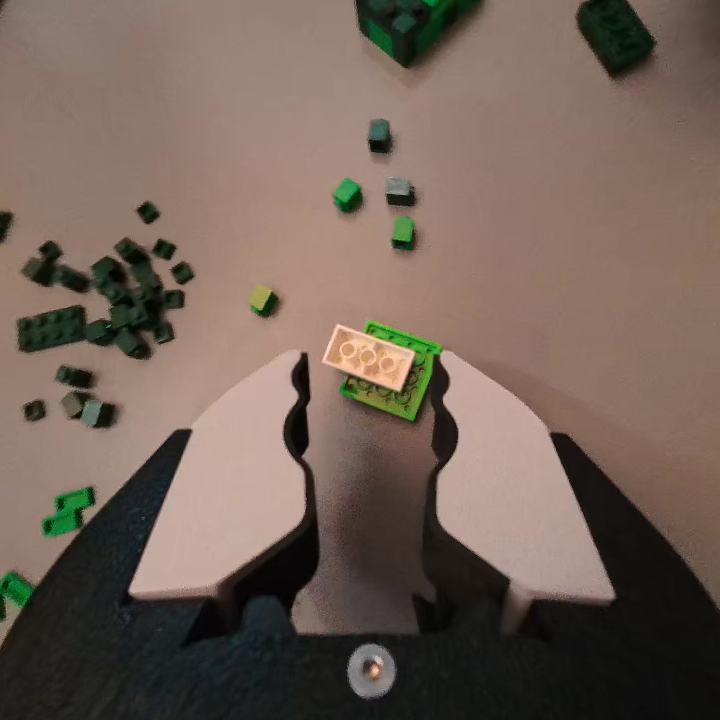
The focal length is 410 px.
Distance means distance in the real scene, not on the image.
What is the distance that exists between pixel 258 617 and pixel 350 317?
0.133 meters

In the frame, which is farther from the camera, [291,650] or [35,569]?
[35,569]

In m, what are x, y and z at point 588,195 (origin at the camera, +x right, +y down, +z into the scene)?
(0.095, -0.067, 0.172)

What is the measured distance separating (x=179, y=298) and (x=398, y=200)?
0.106 metres

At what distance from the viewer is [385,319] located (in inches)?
6.88

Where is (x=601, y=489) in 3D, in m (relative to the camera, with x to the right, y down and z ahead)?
(0.047, 0.025, 0.077)

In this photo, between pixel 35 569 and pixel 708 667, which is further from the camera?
pixel 35 569

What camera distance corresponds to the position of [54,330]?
0.629ft

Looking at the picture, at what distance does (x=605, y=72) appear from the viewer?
7.12 inches

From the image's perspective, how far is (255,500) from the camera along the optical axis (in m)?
0.075

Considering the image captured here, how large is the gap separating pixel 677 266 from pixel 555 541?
146 mm

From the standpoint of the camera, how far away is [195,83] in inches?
8.41

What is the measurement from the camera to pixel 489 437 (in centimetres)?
9.0

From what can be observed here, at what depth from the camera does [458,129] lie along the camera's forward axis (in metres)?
0.187

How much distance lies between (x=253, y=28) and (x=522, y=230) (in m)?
0.167

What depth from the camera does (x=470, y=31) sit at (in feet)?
0.640

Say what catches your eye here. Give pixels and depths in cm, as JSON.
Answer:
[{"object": "white brick", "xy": [366, 357], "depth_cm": 15.9}, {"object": "bright green plate", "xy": [413, 386], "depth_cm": 16.2}]
